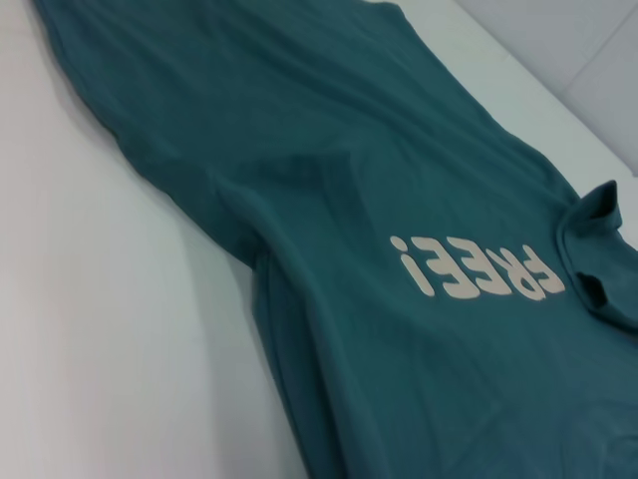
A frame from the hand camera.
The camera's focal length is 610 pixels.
(1) What's the z-distance of the point at (603, 73) from the camera? (in centimeters)
Solution: 97.6
(2) Between the point at (516, 240) and the point at (538, 443), what's closest to the camera?
Solution: point at (538, 443)
(3) Which one's nearer, the point at (277, 148) or the point at (154, 270)?
Solution: point at (154, 270)
